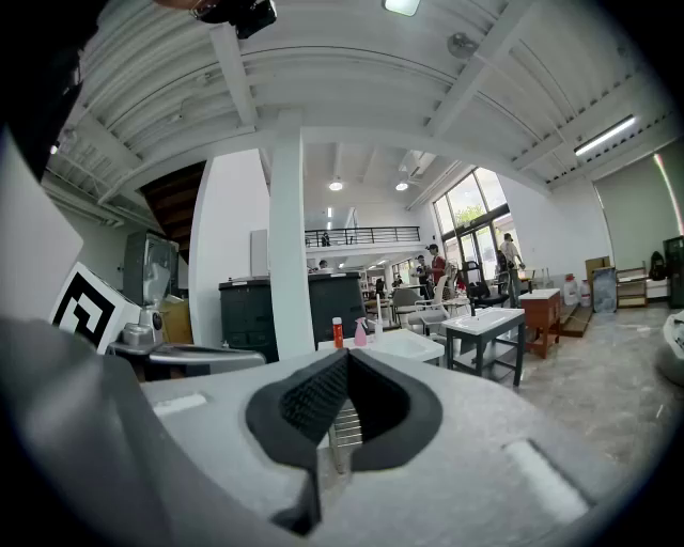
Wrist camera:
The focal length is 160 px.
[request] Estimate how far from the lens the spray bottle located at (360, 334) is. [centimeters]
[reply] approximately 107.7 centimeters
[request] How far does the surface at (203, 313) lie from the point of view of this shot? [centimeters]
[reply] approximately 111.5 centimeters
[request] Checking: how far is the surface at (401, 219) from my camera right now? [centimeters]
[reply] approximately 722.6 centimeters
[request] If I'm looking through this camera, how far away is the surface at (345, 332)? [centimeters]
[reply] approximately 131.0 centimeters
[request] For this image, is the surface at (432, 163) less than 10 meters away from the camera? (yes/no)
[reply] yes
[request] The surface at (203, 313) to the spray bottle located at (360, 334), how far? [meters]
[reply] approximately 1.341 meters
